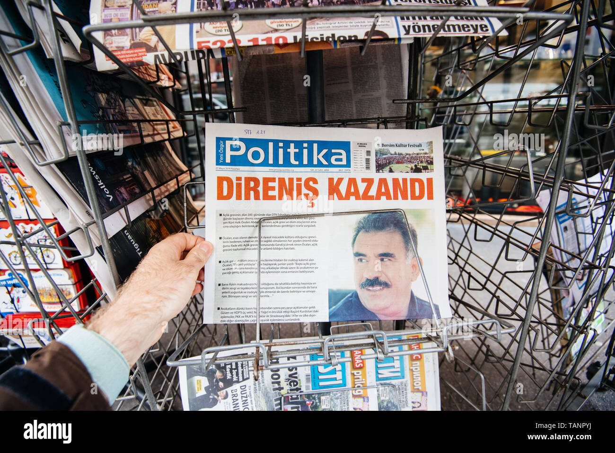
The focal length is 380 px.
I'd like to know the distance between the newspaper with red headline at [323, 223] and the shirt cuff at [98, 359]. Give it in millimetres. 320 mm
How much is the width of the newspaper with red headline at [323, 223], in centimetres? 34.2 cm
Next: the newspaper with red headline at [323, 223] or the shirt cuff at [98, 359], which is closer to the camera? the shirt cuff
